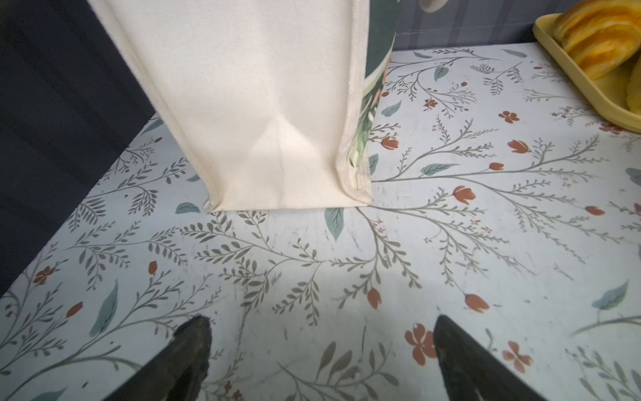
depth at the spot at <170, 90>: 11 cm
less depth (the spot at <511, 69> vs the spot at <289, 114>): the spot at <289, 114>
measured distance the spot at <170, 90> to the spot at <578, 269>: 24 cm
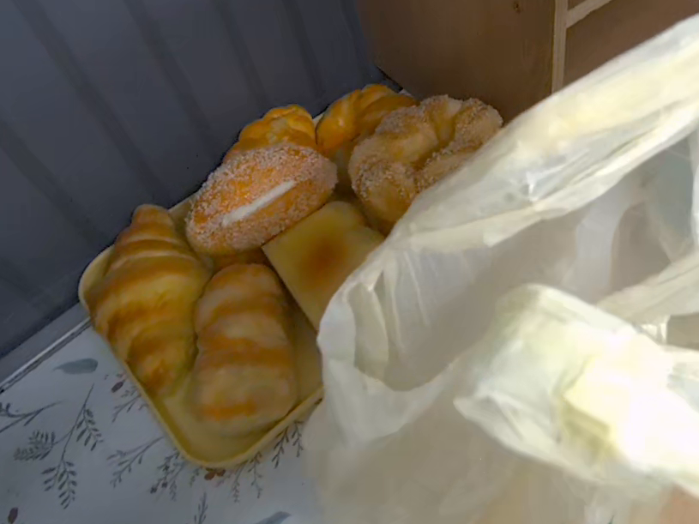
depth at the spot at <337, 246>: 44 cm
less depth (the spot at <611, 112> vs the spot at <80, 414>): the spot at <611, 112>
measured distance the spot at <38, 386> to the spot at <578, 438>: 48 cm
